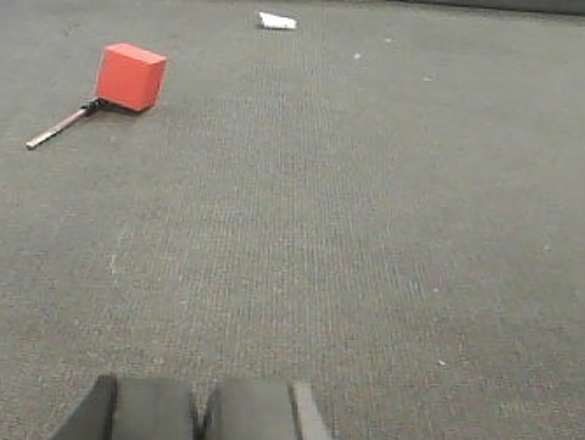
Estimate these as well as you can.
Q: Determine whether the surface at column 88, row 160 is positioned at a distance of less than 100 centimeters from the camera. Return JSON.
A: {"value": true}
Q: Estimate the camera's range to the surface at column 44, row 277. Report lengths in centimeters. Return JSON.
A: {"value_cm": 38.1}
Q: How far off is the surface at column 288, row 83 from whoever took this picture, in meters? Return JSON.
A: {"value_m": 0.696}
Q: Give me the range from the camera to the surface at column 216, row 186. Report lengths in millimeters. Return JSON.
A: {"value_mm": 496}
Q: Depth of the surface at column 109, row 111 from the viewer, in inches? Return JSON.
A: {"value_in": 23.4}
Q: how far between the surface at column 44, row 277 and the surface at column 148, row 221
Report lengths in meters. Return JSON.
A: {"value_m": 0.078}
